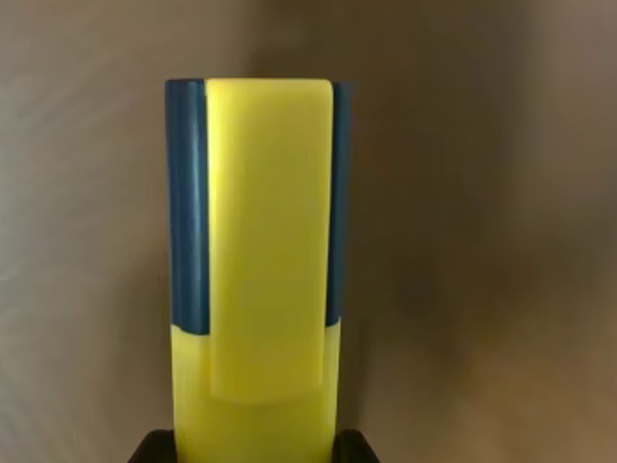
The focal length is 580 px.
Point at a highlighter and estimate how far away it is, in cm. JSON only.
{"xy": [257, 132], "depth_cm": 7.2}
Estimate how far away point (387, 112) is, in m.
0.132
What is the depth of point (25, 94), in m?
0.110
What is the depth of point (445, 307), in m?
0.147
